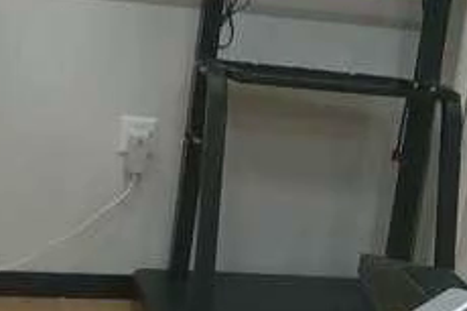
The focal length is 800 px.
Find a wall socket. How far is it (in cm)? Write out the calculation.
Pixel: (137, 145)
Edges: (134, 174), (139, 117)
Apparent span = √((139 - 134)² + (174 - 117)²) = 57 px
Physical span ≈ 12.9 cm
Distance = focal length × physical span / apparent span = 800 × 12.9 / 57 = 181.1 cm
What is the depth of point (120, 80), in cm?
178.9
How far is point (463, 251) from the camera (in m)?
1.87
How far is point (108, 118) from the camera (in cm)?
179.8
